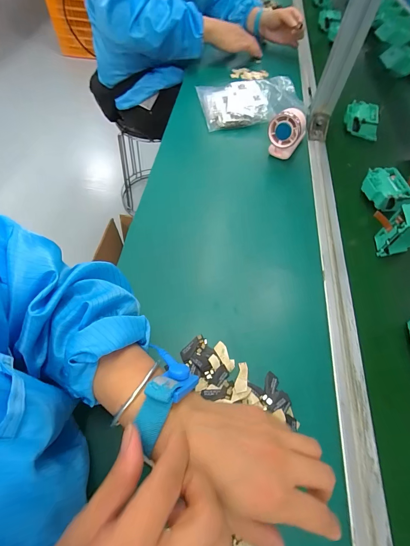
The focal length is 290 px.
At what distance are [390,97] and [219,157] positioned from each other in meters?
0.592

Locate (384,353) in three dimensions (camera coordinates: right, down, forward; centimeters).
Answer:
(24.8, 11.2, 39.5)

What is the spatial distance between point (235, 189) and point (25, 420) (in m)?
0.504

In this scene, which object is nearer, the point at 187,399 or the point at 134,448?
the point at 134,448

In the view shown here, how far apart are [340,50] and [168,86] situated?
0.522 metres

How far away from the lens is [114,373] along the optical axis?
22.6 cm

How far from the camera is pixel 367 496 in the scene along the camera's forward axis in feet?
0.931

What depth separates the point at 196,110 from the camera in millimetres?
637

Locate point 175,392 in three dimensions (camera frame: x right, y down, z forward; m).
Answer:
(-0.021, 0.084, 0.201)

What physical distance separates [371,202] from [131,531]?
0.579 m

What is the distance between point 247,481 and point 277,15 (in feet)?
3.423

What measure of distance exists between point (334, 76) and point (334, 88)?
0.076ft

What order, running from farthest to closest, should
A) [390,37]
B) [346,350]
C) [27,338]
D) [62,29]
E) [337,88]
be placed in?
[62,29] > [390,37] > [337,88] > [346,350] > [27,338]

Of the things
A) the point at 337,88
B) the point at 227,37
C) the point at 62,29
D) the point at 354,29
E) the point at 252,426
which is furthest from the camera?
the point at 62,29

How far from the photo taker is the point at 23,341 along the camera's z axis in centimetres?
22.9

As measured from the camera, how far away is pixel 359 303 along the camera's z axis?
0.453 metres

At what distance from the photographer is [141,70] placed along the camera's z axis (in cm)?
82.7

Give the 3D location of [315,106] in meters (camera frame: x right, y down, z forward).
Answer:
(0.233, -0.349, 0.601)

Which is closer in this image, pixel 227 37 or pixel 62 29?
pixel 227 37

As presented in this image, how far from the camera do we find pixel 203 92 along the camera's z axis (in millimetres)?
647

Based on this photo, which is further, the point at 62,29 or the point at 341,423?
the point at 62,29

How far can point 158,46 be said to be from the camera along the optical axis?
689mm

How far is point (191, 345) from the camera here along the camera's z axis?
13.89 inches
